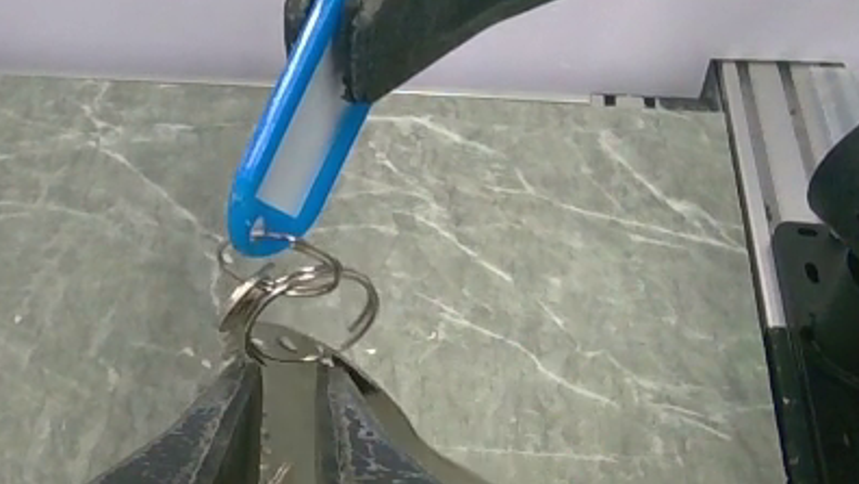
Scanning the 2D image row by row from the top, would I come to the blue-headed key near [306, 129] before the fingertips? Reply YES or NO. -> YES
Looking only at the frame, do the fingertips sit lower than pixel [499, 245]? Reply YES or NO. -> YES
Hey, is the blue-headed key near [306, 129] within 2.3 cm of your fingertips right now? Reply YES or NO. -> NO
